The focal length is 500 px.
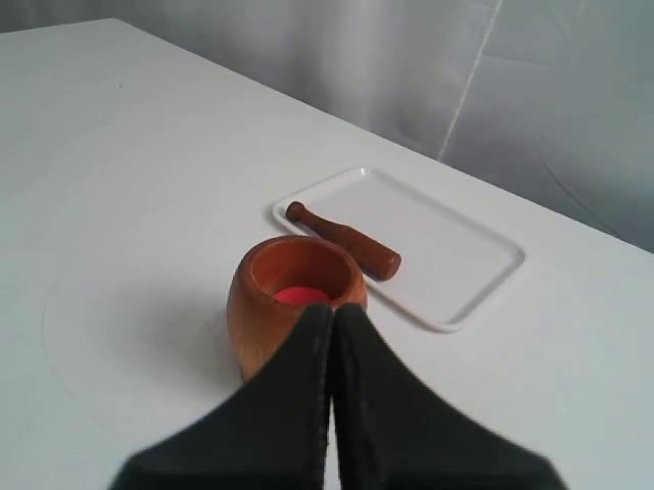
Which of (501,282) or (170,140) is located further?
(170,140)

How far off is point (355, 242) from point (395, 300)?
77mm

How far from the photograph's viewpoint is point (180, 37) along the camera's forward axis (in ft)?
3.574

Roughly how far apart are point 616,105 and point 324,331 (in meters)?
0.722

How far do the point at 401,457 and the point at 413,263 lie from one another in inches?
19.97

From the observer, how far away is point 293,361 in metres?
0.087

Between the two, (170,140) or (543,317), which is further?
(170,140)

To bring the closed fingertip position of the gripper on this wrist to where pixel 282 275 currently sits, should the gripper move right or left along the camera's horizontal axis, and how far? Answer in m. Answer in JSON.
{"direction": "left", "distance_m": 0.037}

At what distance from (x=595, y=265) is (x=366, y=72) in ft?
1.605

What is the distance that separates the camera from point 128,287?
477 mm

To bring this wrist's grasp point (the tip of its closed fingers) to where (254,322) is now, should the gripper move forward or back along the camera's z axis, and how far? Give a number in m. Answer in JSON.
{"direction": "forward", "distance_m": 0.215}

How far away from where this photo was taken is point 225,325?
453 mm

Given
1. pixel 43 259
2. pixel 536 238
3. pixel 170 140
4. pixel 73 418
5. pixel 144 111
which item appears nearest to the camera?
pixel 73 418

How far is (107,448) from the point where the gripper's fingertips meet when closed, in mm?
302

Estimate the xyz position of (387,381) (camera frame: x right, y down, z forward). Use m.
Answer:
(0.010, 0.025, 0.080)

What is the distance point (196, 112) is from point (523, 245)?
524 mm

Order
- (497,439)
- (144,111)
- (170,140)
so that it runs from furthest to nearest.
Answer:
(144,111) → (170,140) → (497,439)

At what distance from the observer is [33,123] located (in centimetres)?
70.9

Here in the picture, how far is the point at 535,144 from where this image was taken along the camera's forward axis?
0.764 m

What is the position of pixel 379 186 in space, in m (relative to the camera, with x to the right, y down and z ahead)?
(0.072, -0.052, 0.682)

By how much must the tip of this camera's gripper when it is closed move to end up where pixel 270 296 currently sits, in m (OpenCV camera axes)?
(-0.039, 0.014, 0.216)

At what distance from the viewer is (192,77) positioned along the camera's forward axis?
917mm

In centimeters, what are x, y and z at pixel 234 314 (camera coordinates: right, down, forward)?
(-6.4, 6.3, 35.2)

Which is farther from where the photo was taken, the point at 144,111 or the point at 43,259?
the point at 144,111

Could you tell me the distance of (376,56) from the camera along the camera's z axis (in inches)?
33.69

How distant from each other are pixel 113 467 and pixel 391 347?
23.8 centimetres

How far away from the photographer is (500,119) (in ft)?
2.570
